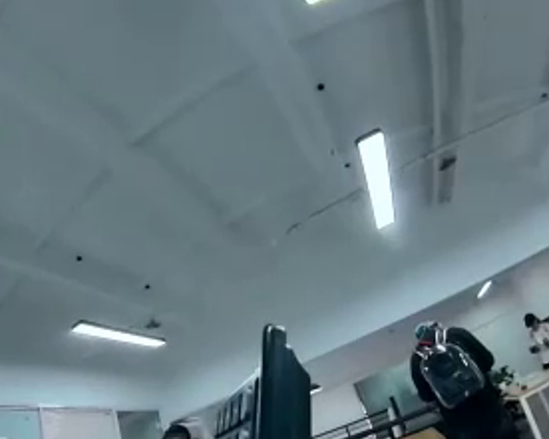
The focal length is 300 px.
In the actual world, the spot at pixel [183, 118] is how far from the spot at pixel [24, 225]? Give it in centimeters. Approximately 179.1 centimeters.
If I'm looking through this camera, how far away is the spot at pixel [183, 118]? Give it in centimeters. Roughly 244.4 centimeters.
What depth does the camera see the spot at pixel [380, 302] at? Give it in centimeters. That's 362.1 centimeters.
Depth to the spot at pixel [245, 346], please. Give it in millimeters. 4025 millimeters or so.
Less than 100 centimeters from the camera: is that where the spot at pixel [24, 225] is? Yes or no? No.
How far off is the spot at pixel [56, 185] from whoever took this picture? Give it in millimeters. Estimated at 2373 millimeters.
